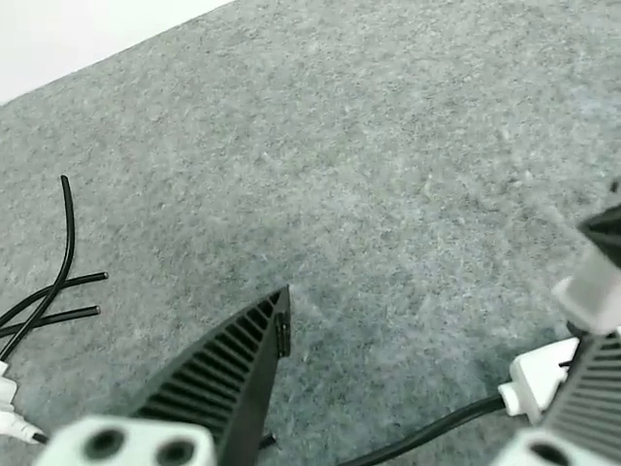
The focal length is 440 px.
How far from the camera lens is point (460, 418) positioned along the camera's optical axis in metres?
0.18

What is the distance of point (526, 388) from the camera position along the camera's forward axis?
0.17 metres

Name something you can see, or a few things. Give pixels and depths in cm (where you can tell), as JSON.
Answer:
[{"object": "white socket block", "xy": [537, 375], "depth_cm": 17.1}, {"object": "black cord", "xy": [417, 437]}]

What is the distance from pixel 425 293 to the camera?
8.45 inches

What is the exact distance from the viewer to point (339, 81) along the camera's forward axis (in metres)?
0.31

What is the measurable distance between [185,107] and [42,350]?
195mm

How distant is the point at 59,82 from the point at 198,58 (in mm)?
145

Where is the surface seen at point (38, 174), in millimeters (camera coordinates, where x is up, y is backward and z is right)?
(47, -345, -213)

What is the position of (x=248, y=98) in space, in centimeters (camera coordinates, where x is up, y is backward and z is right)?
(10.0, -32.4, -4.5)

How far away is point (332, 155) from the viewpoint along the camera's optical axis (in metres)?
0.27

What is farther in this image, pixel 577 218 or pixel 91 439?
pixel 577 218

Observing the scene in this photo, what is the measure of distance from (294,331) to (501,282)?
10.3 centimetres

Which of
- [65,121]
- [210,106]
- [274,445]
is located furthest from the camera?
[65,121]

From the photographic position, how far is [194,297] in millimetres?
249

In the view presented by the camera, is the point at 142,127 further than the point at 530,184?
Yes

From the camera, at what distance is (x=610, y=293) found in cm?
10.2

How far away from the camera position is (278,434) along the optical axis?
201 mm

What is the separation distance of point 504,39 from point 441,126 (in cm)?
8.1
